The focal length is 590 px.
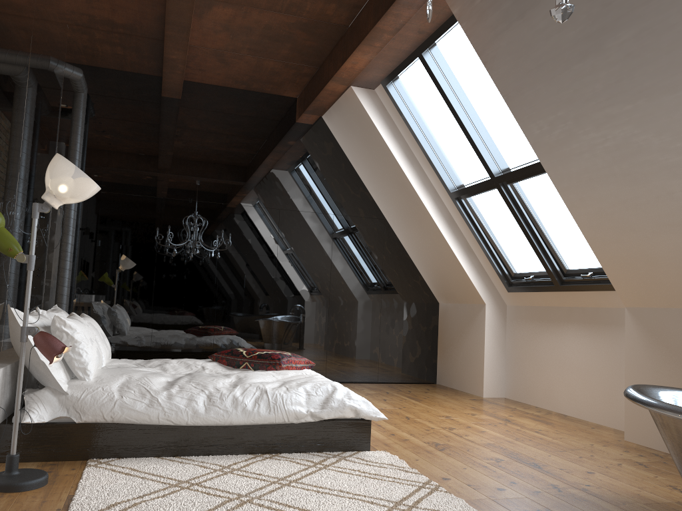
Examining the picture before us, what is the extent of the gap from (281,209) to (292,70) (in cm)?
158

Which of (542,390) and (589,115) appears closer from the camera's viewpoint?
(589,115)

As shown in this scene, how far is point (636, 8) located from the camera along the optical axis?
309 centimetres

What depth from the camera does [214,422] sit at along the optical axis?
11.1 ft

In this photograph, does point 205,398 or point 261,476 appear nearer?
point 261,476

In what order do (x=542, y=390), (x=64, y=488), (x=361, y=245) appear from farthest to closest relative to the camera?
(x=361, y=245)
(x=542, y=390)
(x=64, y=488)

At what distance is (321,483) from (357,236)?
4.45m

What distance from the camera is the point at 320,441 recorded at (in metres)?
3.60

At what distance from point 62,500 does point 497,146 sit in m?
4.16

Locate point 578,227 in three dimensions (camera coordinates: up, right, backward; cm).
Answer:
(23, 197, -491)

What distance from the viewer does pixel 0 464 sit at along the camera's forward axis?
3.06 m

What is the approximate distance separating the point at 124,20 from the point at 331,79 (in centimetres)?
193

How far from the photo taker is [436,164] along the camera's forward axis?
6046mm

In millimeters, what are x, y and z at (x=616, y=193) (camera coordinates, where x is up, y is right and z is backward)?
(415, 1837, -3940)

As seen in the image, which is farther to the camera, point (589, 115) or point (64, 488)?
point (589, 115)

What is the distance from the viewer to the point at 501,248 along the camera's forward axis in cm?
608

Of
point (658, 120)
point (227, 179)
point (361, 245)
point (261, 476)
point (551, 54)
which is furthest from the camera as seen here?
point (361, 245)

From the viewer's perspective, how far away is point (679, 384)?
4.02 meters

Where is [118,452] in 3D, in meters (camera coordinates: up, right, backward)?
(-1.09, -1.22, -3.25)

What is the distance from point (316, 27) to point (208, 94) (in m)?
1.99

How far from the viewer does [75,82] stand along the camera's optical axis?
228 inches

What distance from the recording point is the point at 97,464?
309 centimetres

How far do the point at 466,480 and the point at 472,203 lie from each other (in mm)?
3401
